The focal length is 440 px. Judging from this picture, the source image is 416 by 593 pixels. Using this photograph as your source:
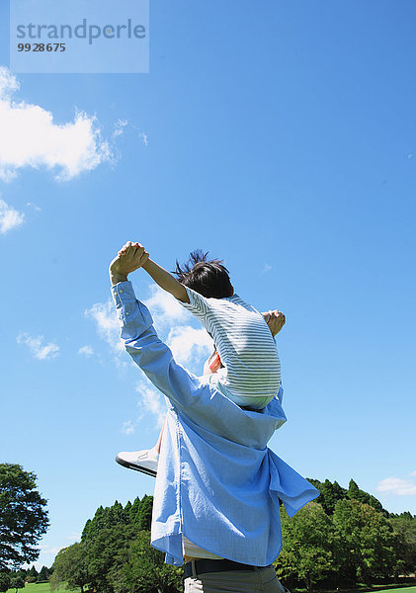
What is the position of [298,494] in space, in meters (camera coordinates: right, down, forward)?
(0.45, 0.99, 2.18)

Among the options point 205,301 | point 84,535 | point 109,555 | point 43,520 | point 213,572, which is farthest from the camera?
point 84,535

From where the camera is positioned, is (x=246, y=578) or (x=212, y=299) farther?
(x=212, y=299)

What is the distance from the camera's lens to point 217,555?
1929mm

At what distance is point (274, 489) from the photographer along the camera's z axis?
7.06 ft

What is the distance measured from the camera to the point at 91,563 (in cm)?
4484

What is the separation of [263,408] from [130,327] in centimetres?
87

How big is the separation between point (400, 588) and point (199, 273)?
49.8 m

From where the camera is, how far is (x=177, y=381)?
2.08 meters

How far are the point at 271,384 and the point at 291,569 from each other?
150ft

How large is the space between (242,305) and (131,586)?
149ft

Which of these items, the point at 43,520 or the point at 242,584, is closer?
the point at 242,584

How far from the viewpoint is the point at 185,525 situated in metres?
1.86

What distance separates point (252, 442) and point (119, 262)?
1137mm

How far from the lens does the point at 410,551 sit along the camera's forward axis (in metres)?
51.3

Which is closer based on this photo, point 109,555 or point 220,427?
point 220,427

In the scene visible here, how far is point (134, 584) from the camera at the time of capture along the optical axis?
3925 cm

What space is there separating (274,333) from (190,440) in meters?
1.08

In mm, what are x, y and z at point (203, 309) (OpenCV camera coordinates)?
(-27, 73, 2406)

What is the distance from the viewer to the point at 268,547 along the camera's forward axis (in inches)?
81.9

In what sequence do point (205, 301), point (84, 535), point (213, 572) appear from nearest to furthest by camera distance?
1. point (213, 572)
2. point (205, 301)
3. point (84, 535)

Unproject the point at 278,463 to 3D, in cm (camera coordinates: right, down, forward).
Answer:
(38, 91, 238)

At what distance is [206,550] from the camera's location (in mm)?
1876
